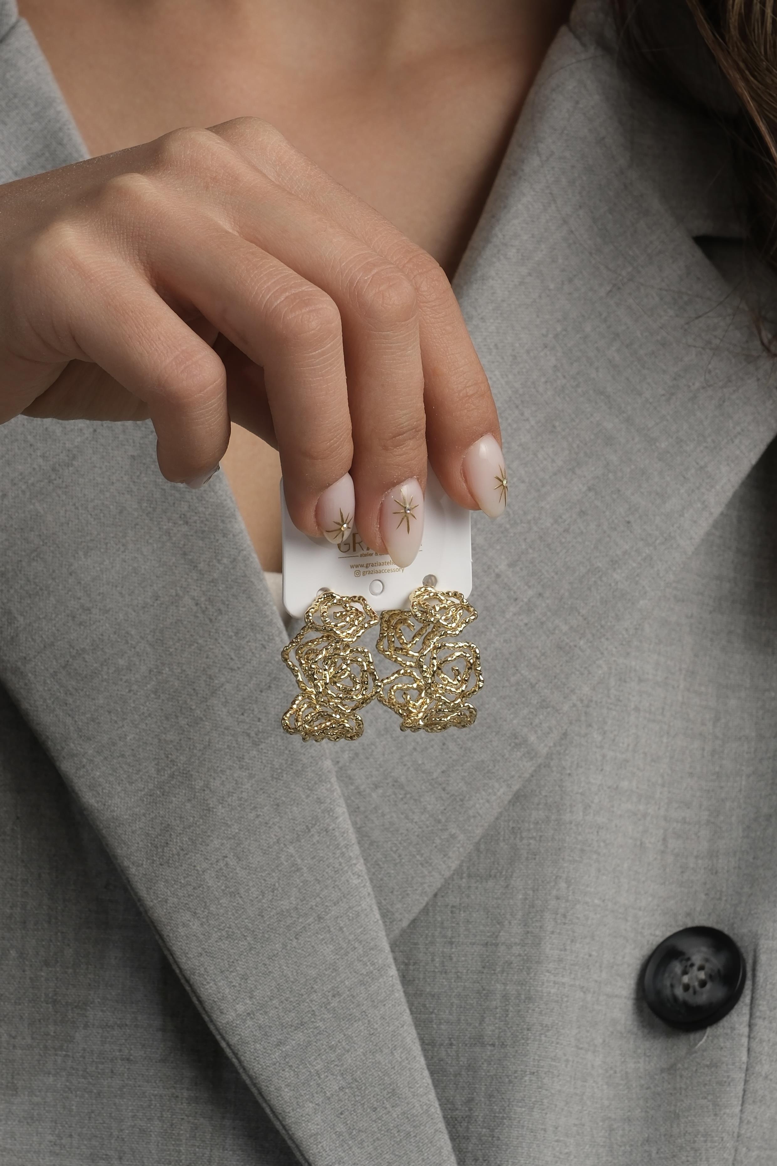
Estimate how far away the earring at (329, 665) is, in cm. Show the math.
Endpoints: (330, 591), (329, 740)
Real span ≈ 3.3 cm
Span in the image = √((330 − 329)² + (740 − 591)²) = 149 px
Focal length ≈ 3870 px
Distance from the camera = focal length × real span / span in the image = 3870 × 3.3 / 149 = 85.7 cm
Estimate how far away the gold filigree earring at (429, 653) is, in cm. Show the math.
Endpoints: (427, 586), (427, 732)
Real span ≈ 3.3 cm
Span in the image = 732 − 586 = 146 px
Distance from the camera = focal length × real span / span in the image = 3870 × 3.3 / 146 = 87.5 cm
